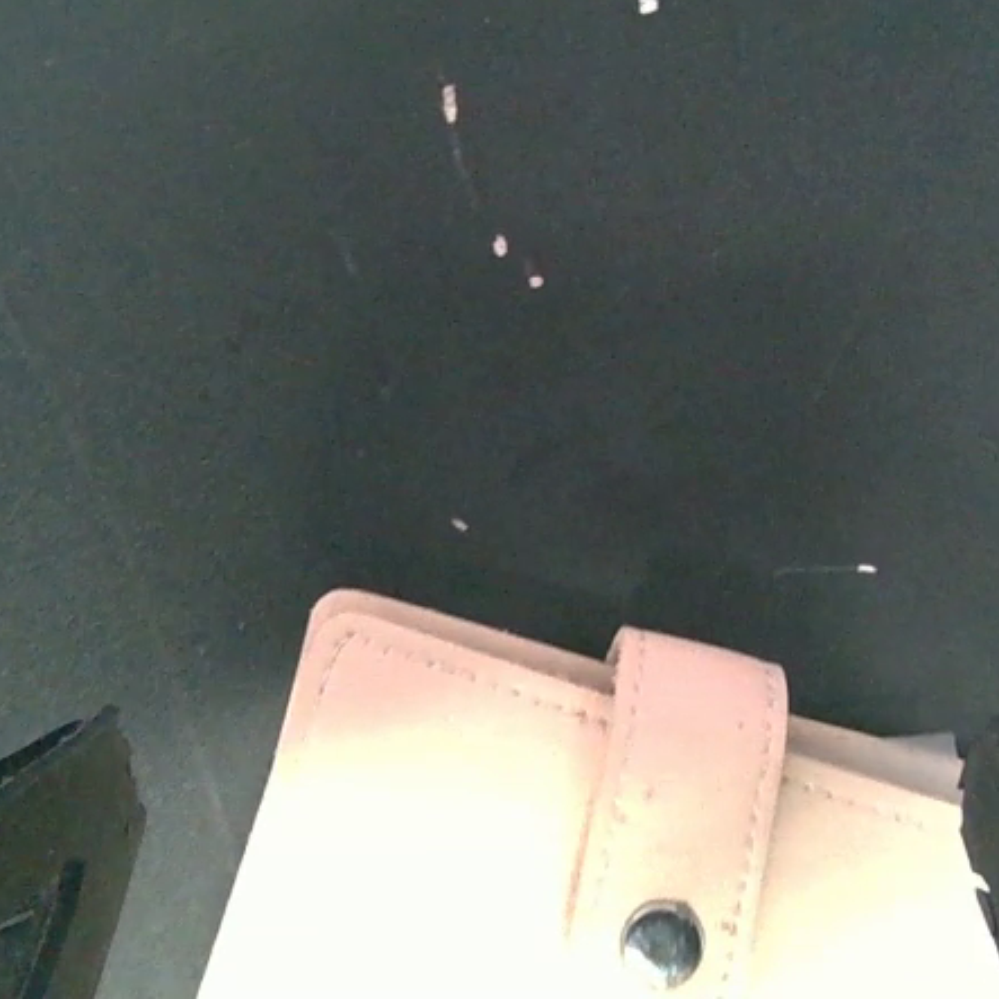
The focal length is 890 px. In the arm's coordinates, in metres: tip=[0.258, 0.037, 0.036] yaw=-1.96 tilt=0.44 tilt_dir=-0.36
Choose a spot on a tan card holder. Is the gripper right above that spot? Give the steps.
Tan card holder: pixel (467, 842)
Spot straight below the gripper: (552, 722)
Gap right in the picture ≈ -0.010 m
Gap up in the picture ≈ -0.015 m
Picture right, in the arm's axes = (cos(yaw), sin(yaw)) = (cos(-1.96), sin(-1.96)) = (-0.379, -0.925)
Picture up, in the arm's axes = (-sin(yaw), cos(yaw)) = (0.925, -0.379)
Move = gap right · picture right + gap up · picture up = -0.010 · (-0.379, -0.925) + (-0.015) · (0.925, -0.379) = (-0.010, 0.015) m
Target = tip + move = (0.258, 0.037) + (-0.010, 0.015) = (0.248, 0.052) m
Distance to move = √((-0.010)² + 0.015²) = 0.018 m
Lined up (within 0.02 m)? 0.018 < 0.02, so yes
